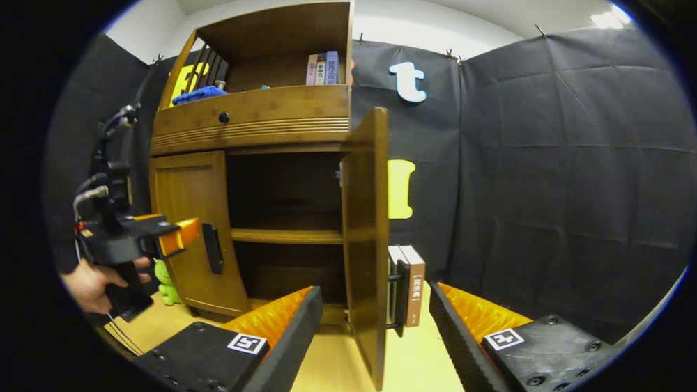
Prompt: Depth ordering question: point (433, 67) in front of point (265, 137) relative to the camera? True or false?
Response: False.

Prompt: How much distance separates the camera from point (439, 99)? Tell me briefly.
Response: I'd estimate 39.1 inches.

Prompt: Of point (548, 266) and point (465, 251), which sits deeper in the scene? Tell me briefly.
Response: Looks like point (465, 251).

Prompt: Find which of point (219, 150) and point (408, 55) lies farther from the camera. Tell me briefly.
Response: That's point (408, 55).

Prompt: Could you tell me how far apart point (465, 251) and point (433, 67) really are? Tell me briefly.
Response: About 45.1 inches apart.

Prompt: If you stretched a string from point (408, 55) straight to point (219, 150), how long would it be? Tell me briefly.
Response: 42.8 inches or so.

